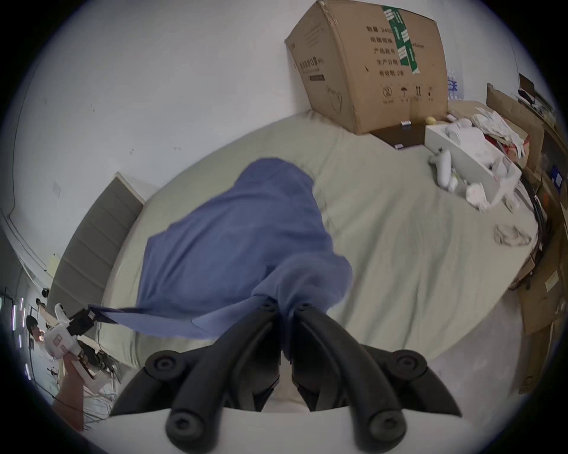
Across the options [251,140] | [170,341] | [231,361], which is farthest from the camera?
[251,140]

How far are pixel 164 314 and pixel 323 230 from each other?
41.9 cm

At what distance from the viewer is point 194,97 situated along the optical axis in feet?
2.36

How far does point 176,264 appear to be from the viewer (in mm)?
399

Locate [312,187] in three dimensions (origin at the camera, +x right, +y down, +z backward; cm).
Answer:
(6.9, -9.5, -39.2)

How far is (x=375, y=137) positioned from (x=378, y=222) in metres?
0.36

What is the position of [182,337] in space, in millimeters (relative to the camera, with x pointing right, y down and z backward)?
(-213, 231, -260)

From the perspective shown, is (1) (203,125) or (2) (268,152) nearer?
(2) (268,152)

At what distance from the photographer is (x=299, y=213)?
0.34 meters

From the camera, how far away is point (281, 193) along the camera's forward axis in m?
0.40

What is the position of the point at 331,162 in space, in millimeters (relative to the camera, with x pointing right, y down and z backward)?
(132, -180, -433)

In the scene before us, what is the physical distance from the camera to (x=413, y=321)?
15.9 centimetres

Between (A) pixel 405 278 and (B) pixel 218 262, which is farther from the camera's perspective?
(B) pixel 218 262

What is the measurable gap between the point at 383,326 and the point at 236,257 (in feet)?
0.95

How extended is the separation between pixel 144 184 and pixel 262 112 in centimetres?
108.4

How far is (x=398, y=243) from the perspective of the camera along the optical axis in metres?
0.24

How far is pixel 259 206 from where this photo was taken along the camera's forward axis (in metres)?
0.40

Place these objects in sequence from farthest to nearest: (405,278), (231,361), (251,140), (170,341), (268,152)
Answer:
1. (251,140)
2. (268,152)
3. (170,341)
4. (405,278)
5. (231,361)

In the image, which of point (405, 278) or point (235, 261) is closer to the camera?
point (405, 278)

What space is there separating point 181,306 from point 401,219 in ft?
1.58

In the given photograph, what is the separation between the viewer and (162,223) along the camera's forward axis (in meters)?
0.62

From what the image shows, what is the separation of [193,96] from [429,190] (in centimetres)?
120.4

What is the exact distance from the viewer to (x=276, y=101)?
33.43 inches
